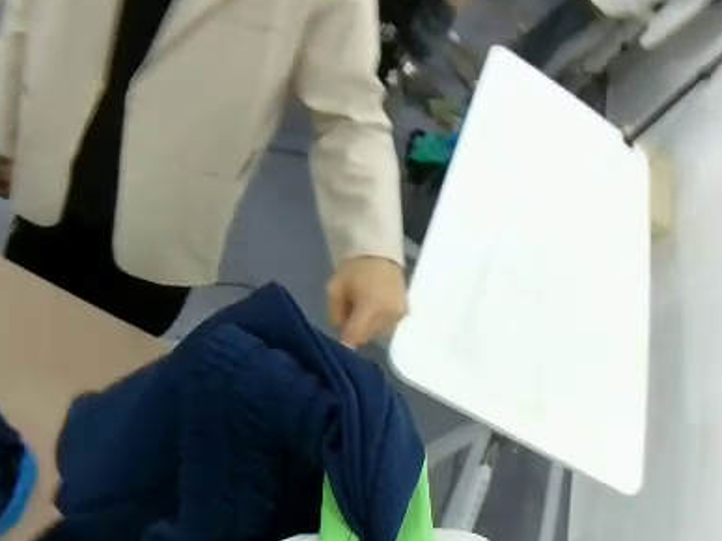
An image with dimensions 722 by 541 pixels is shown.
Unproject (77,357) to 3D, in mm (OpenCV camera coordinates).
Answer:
(-404, 115, 899)

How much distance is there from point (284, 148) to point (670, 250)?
1.540 meters

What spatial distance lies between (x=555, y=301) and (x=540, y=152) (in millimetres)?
469

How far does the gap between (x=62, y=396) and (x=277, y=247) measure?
146.9cm

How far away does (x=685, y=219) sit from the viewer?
2437 millimetres

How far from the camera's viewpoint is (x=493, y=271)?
1.353 meters

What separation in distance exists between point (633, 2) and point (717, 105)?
0.578 metres

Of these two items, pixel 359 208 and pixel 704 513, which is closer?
pixel 359 208

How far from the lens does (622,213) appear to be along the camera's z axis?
5.624ft

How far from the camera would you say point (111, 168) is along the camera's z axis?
92.4cm

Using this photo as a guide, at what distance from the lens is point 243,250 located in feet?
7.335

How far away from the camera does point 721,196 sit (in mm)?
2266

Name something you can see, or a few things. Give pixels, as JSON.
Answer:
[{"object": "navy bottoms", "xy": [202, 474]}]

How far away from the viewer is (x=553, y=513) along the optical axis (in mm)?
2129

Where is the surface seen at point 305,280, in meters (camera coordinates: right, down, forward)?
(-0.189, 0.033, 2.280)

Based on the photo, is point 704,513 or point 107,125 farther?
point 704,513

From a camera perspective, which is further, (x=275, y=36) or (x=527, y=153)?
(x=527, y=153)

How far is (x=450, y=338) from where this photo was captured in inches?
47.27
